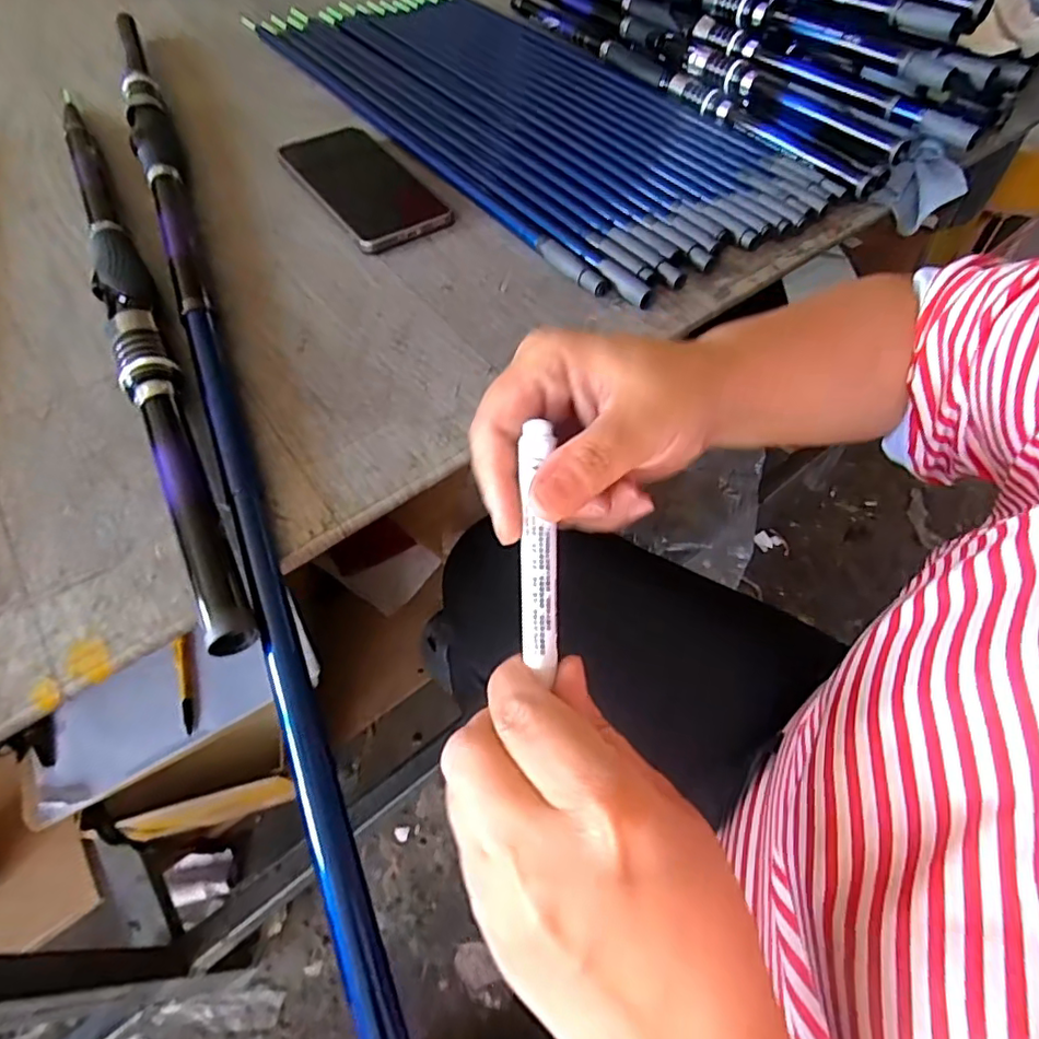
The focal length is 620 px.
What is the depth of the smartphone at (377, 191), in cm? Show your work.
Edge pixels: (278, 151), (454, 221)
Real span parallel to the image plane ≈ 15.1 cm
Span in pixels = √((454 - 278)² + (221 - 151)²) = 189 px
Distance = focal length · real span / span in pixels = 620 · 15.1 / 189 = 49.5 cm
